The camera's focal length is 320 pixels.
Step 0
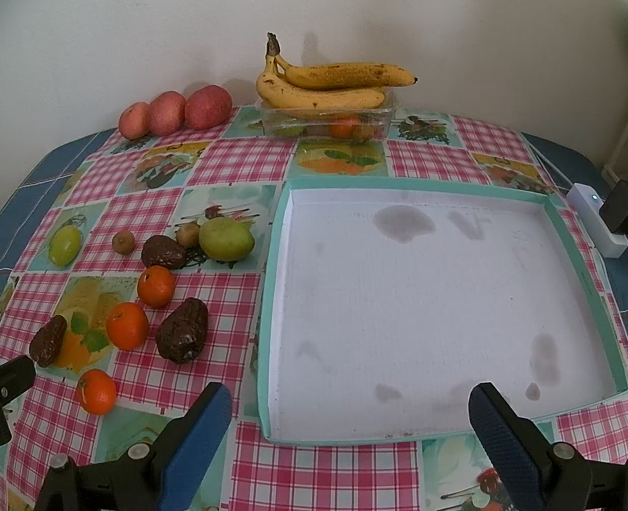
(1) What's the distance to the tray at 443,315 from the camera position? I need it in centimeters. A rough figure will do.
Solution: 22 cm
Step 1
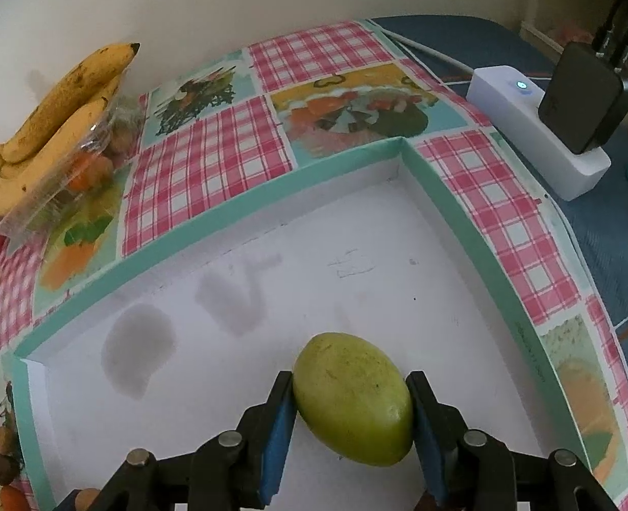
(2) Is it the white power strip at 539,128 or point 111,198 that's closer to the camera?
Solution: the white power strip at 539,128
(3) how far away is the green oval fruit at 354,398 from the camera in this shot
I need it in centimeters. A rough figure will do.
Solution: 8 cm
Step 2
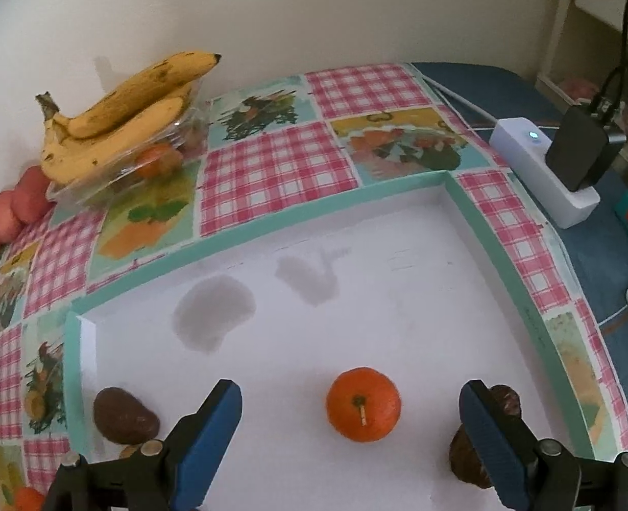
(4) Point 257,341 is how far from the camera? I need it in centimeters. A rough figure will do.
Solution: 17 cm
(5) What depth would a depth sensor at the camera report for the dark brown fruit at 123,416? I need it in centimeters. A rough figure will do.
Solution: 13 cm
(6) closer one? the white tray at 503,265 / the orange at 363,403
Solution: the orange
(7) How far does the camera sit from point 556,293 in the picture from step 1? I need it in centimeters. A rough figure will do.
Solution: 12 cm
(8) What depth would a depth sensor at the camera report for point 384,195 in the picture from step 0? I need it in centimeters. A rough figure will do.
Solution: 29 cm
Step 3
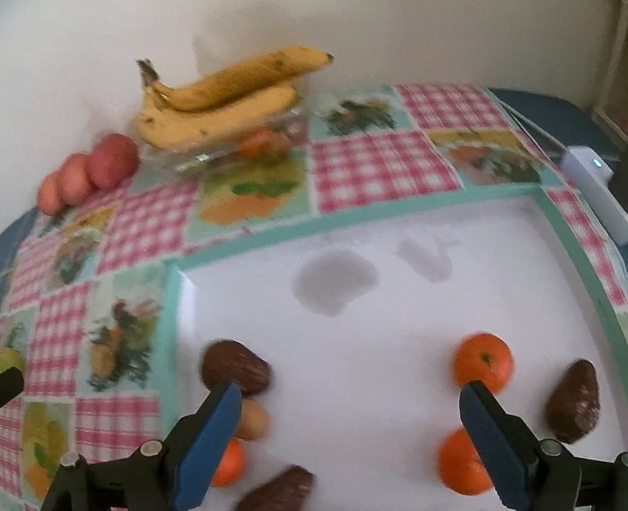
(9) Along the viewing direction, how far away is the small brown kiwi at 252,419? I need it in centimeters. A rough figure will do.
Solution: 14 cm
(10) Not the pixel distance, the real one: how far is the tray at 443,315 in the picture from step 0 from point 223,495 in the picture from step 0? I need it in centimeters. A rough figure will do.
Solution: 20 cm
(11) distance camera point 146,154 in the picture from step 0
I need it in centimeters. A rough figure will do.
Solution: 41 cm
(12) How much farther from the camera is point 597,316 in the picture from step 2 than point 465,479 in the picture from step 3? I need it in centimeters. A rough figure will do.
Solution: 5 cm
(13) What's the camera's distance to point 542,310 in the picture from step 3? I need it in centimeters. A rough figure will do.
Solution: 16 cm
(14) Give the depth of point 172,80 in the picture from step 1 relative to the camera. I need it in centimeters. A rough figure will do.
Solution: 29 cm
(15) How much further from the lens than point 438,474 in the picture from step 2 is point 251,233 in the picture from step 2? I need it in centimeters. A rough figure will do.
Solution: 7 cm
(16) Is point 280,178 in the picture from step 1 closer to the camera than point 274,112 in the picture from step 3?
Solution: yes
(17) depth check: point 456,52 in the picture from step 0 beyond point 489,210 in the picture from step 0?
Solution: yes
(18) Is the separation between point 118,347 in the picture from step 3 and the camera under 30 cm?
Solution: yes
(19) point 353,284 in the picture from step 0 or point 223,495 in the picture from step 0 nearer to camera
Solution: point 223,495 in the picture from step 0
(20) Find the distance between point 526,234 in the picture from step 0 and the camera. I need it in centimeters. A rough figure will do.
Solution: 27 cm
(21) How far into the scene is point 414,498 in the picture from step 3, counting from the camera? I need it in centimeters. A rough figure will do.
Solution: 12 cm
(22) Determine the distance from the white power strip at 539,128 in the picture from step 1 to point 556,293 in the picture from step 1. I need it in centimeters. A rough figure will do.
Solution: 10 cm
